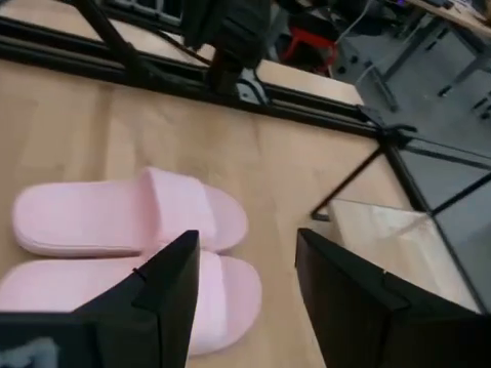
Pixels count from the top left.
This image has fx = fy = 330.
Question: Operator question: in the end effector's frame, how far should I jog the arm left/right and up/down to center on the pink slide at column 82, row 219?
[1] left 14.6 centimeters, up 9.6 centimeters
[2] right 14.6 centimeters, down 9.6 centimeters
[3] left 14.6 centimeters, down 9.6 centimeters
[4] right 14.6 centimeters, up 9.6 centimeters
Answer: 3

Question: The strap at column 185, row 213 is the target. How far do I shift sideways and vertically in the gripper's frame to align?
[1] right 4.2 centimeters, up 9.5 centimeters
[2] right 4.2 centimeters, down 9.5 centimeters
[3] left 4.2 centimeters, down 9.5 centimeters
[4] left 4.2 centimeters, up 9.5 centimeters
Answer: 3

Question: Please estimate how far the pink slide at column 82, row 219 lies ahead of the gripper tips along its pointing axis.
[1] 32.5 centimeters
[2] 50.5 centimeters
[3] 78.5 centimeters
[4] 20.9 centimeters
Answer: 4

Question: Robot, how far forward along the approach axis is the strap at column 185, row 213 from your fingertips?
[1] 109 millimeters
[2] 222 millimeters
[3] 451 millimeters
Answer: 2

